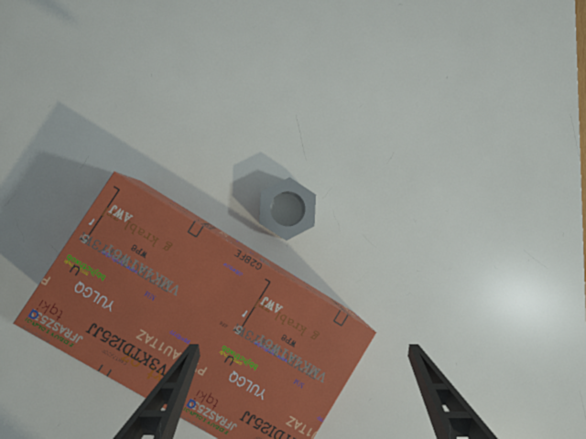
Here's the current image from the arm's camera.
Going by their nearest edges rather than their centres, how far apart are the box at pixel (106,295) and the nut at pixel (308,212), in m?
0.019 m
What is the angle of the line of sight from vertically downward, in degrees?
6°
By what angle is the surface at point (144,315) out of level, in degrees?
0°
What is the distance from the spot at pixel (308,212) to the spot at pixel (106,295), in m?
0.135 m
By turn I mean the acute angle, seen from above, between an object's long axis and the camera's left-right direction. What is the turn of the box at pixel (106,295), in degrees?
32°
